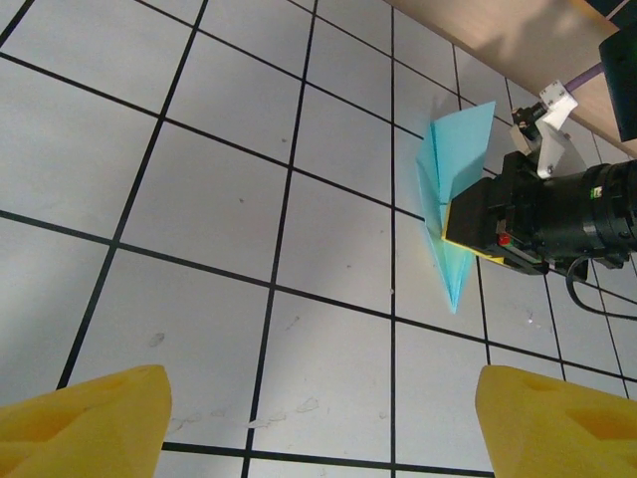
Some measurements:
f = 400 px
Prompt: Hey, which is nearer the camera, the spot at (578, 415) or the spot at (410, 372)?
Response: the spot at (578, 415)

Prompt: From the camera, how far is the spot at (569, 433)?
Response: 2.5 in

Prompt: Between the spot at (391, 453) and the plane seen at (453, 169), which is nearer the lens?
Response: the spot at (391, 453)

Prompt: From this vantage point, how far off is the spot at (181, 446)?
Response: 8.0 in

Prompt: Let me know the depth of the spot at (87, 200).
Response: 9.0 in

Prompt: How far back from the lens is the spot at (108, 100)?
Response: 10.3 in

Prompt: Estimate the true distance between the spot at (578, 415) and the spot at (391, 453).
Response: 8.5 in

